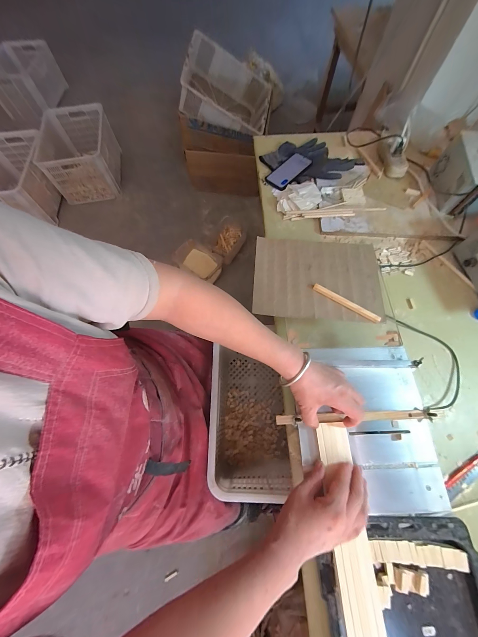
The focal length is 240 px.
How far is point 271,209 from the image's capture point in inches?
28.81

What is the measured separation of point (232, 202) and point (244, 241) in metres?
0.37

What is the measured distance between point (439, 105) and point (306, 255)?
83.8cm

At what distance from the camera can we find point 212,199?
64.07 inches

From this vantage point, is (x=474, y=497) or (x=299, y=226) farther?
(x=299, y=226)

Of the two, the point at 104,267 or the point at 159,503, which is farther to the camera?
the point at 159,503

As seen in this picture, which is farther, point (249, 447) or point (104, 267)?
point (249, 447)

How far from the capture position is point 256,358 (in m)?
0.37

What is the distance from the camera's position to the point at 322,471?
1.220ft

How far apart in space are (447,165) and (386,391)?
0.72 metres

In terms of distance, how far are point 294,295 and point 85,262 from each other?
399 millimetres

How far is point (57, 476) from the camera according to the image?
0.20 m

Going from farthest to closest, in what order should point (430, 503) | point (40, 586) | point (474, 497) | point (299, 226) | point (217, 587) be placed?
point (299, 226), point (474, 497), point (430, 503), point (217, 587), point (40, 586)

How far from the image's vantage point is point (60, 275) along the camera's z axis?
0.21m

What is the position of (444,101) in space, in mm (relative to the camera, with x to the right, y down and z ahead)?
(700, -736, 801)

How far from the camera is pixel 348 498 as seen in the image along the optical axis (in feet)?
1.09

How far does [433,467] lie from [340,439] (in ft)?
0.52

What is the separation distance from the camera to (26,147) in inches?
65.24

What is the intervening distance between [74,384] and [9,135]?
7.955 ft

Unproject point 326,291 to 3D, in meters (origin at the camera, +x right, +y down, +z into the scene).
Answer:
(0.186, -0.058, 0.502)

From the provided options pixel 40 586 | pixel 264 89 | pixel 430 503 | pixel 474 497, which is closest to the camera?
pixel 40 586

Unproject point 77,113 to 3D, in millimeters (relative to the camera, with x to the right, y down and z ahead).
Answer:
(-1137, -1443, 1662)

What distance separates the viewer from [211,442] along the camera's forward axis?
0.59 metres
